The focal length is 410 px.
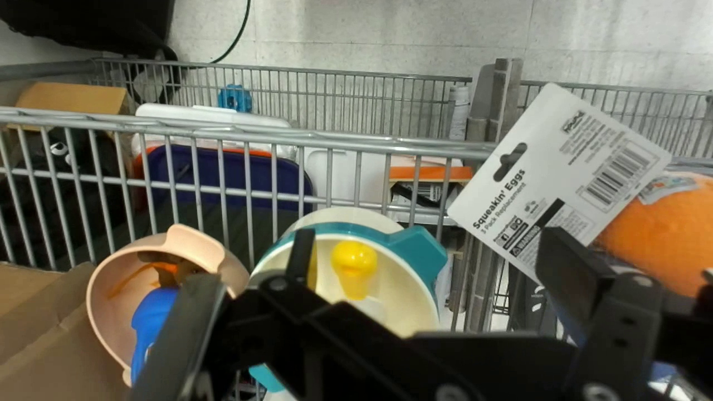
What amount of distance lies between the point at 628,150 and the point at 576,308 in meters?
0.134

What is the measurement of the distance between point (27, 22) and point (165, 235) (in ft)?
1.959

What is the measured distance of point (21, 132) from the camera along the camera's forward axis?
1.021ft

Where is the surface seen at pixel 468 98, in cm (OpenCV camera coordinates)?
(21.6, -19.4, 77.9)

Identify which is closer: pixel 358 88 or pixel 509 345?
pixel 509 345

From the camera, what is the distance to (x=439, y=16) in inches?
34.62

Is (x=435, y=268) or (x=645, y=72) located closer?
(x=435, y=268)

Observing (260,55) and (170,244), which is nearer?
(170,244)

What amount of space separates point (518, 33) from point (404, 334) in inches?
31.97

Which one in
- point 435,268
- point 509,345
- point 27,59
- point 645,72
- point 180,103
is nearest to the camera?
point 509,345

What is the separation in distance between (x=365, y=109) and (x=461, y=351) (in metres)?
0.827

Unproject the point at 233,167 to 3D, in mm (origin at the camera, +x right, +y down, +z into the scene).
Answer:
(-202, -54, 677)

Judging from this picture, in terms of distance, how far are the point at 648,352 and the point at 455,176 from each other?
0.570 m

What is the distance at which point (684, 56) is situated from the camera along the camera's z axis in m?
0.835

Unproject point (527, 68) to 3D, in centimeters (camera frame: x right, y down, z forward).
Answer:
(37.5, -28.8, 89.0)

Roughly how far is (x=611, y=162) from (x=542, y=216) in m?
0.047

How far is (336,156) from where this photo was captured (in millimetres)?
700

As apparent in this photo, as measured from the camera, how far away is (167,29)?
36.66 inches

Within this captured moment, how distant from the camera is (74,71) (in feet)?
2.794

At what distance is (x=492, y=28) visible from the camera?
874 millimetres

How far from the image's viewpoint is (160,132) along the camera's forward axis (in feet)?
0.941

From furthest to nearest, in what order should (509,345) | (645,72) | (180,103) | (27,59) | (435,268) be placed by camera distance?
(180,103) → (645,72) → (27,59) → (435,268) → (509,345)

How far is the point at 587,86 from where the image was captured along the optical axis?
783 millimetres
